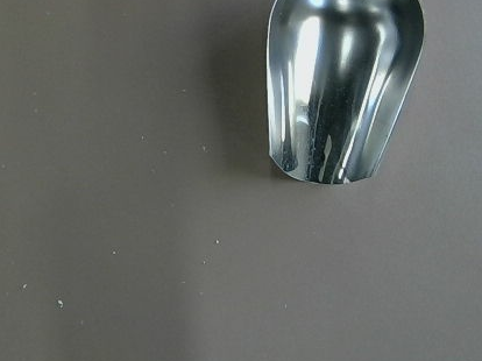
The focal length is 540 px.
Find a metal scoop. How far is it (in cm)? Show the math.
Position in the image: (345, 21)
Edges: (274, 5), (420, 5)
Apparent size = 420 - 274 = 146 px
Actual size ≈ 8.8 cm
Distance from the camera = focal length × actual size / apparent size = 540 × 8.8 / 146 = 32.5 cm
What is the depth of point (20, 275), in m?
0.363
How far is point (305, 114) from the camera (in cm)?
35.0
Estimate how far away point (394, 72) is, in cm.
33.8
